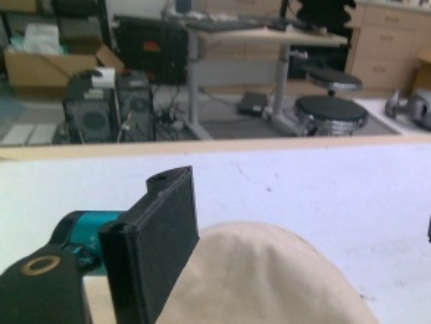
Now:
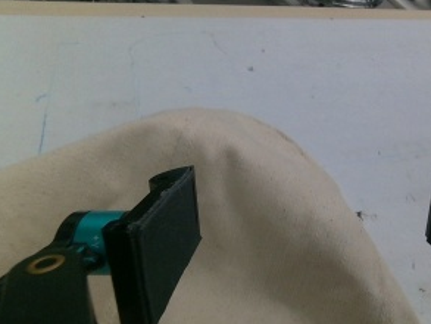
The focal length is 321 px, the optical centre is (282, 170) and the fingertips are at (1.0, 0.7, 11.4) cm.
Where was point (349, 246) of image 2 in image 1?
[353, 311]
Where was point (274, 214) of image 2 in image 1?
[301, 289]
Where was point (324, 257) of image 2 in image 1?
[337, 317]
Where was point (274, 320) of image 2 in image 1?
out of view
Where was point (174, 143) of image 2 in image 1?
[234, 244]
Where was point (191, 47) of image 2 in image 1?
[223, 175]
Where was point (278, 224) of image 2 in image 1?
[304, 296]
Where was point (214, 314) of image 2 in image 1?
out of view
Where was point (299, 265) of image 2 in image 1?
out of view
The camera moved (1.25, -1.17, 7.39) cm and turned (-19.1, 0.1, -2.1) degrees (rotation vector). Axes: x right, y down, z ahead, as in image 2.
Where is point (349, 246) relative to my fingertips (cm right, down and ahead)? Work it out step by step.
Same point in image 1: (353, 311)
Lens distortion: small
With the camera's turn undone = (353, 311) rotated by (19.1, -0.1, 2.1) degrees = (344, 198)
Disparity in y = 198 − 246 = -48 px
Pixels from centre = 198 − 170 = 28 px
Depth = (focal length × move down − pixels from centre × move ahead) ÷ disparity = (321 × (-1.17) − 28 × 7.39) ÷ (-48) = (-375.57 − 206.92) ÷ (-48) = -582.49 ÷ (-48) = 12.1 cm
Right of the camera = (x − centre x) × depth ÷ focal length = (349 − 282) × 12.1 ÷ 321 = 2.5 cm
Down from the camera = (y − centre y) × depth ÷ focal length = (246 − 170) × 12.1 ÷ 321 = 2.9 cm
Offset = (right, down, depth) − fingertips = (2.5, 2.9, 12.1) − (1.0, 0.7, 11.4) = (1.5, 2.2, 0.7) cm
Between the fingers? no
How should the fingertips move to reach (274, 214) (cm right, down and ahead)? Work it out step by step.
Same point in image 1: (301, 289)
Lens distortion: small
With the camera's turn undone = (301, 289) rotated by (19.1, -0.1, 2.1) degrees = (297, 178)
Disparity in y = 178 − 214 = -36 px
Pixels from centre = 178 − 170 = 8 px
Depth = (focal length × move down − pixels from centre × move ahead) ÷ disparity = (321 × (-1.17) − 8 × 7.39) ÷ (-36) = (-375.57 − 59.12) ÷ (-36) = -434.69 ÷ (-36) = 12.1 cm
Right of the camera = (x − centre x) × depth ÷ focal length = (274 − 282) × 12.1 ÷ 321 = -0.3 cm
Down from the camera = (y − centre y) × depth ÷ focal length = (214 − 170) × 12.1 ÷ 321 = 1.7 cm
Offset = (right, down, depth) − fingertips = (-0.3, 1.7, 12.1) − (1.0, 0.7, 11.4) = (-1.3, 1.0, 0.7) cm
Between the fingers? maybe
